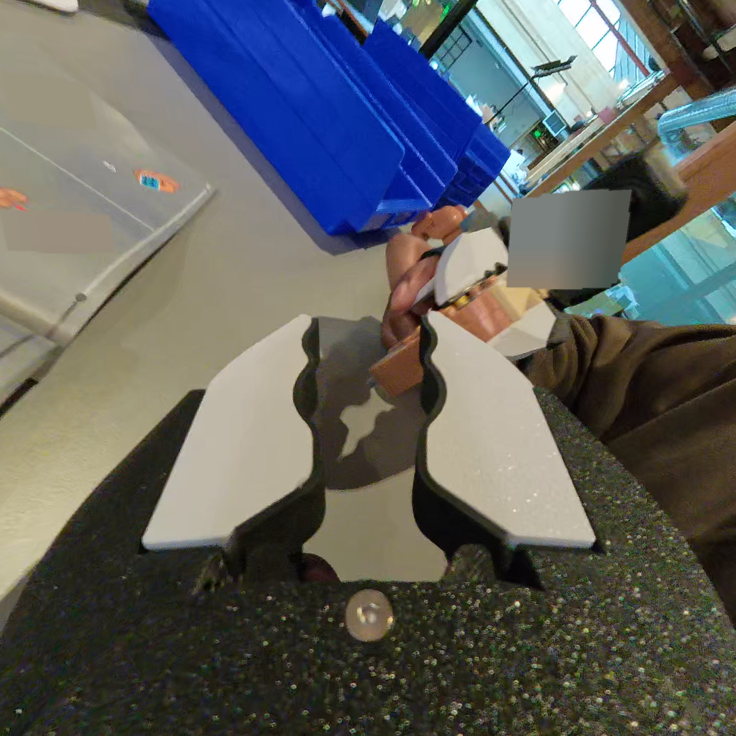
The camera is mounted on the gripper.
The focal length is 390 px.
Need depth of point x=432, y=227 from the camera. 20.1 in
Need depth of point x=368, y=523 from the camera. 8.3 in
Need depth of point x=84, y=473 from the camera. 5.3 in
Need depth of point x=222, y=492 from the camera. 2.8 in
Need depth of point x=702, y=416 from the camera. 12.6 in
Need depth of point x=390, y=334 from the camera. 10.5 in
